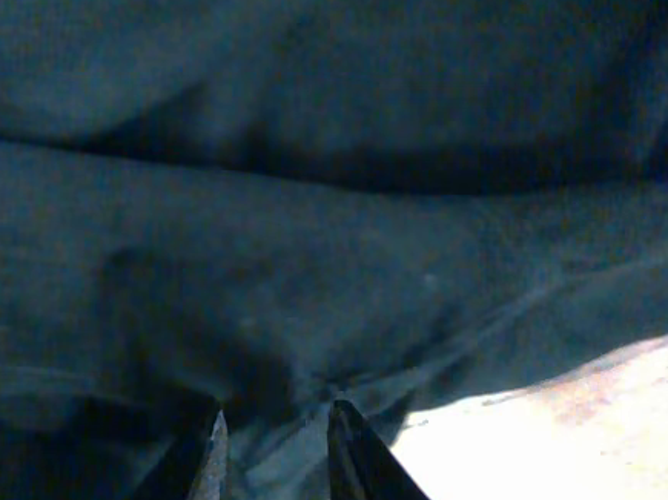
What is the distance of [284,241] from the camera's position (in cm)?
11.9

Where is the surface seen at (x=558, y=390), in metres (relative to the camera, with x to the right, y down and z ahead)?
(0.068, 0.043, 0.159)

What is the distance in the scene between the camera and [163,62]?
0.104 meters

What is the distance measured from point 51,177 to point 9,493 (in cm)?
7.2

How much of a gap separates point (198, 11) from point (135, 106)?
25 mm

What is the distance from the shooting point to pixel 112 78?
3.97 inches

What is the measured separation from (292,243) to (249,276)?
13 millimetres

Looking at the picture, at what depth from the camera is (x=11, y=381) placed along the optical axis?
0.103 metres

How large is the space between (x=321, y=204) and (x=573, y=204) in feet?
0.243

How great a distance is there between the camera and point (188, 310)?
0.115m

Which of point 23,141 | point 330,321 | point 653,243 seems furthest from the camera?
point 653,243

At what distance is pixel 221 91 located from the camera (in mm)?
113

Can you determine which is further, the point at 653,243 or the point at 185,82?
the point at 653,243

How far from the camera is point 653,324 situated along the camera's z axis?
0.164 meters

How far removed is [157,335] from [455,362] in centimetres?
8.0

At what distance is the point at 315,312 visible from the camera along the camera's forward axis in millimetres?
124

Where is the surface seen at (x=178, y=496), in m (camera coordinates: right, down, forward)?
(-0.019, 0.030, 0.059)

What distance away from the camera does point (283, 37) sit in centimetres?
11.6

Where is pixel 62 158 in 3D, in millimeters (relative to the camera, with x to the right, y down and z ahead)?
(-58, -19, 101)

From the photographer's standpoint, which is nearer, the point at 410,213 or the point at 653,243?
the point at 410,213

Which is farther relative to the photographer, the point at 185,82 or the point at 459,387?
the point at 459,387

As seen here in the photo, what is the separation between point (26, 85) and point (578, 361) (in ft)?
0.538

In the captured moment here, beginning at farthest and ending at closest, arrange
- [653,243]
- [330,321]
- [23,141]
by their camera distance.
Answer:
[653,243]
[330,321]
[23,141]
